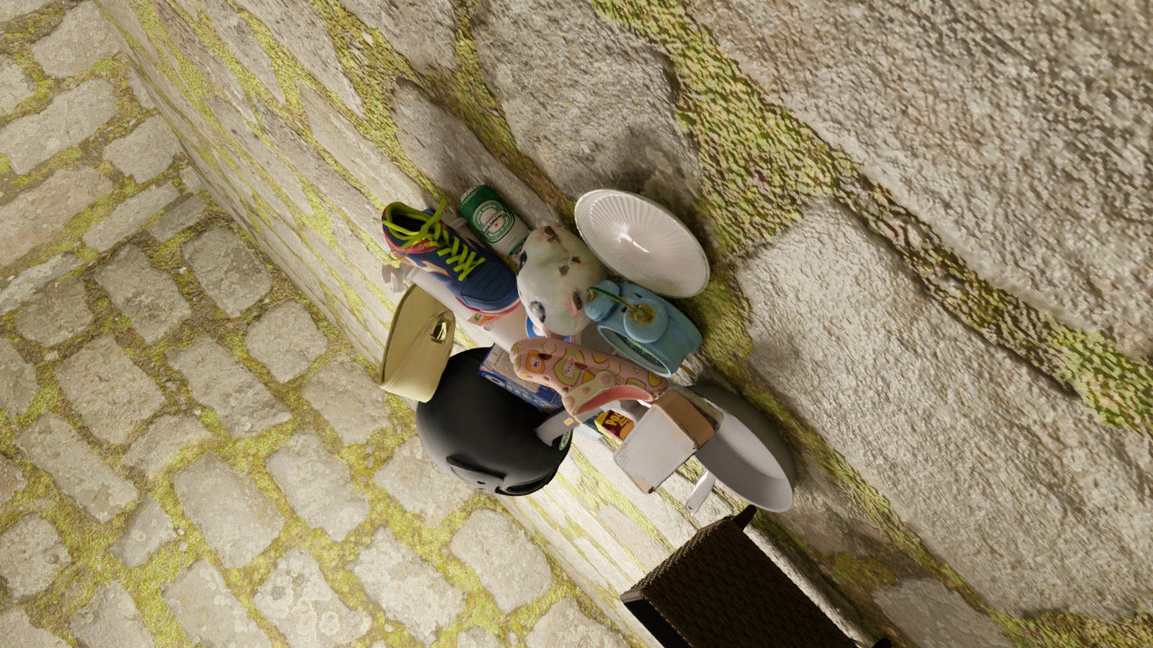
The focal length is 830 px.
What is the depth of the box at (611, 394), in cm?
119.0
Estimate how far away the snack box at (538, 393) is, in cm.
132.6
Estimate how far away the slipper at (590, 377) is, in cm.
100.6
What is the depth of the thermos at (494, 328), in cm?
125.8
